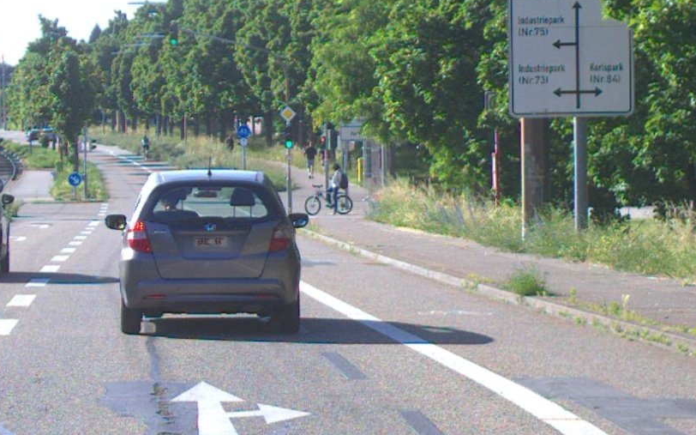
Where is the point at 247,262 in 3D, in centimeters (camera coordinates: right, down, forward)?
(-89, 40, 2601)

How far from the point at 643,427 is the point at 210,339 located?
840 cm

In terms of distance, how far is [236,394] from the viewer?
762 inches

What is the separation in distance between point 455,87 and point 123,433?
164 feet

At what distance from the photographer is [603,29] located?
50.2 metres

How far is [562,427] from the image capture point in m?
16.9

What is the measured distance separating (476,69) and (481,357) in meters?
42.5

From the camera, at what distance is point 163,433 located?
16.6m

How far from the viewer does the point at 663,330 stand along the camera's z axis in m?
26.2

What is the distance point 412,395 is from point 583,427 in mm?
2486

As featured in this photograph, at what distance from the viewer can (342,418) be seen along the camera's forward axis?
17.5 metres

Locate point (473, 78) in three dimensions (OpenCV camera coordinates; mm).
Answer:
(2774, -3054, 65241)

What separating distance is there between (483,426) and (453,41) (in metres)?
49.2

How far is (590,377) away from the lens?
20.4m

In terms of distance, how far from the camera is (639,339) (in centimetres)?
2489

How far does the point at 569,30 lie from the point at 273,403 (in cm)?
3216

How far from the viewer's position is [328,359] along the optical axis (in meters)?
22.5

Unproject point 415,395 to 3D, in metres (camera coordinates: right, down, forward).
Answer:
(0.43, 1.13, 18.89)
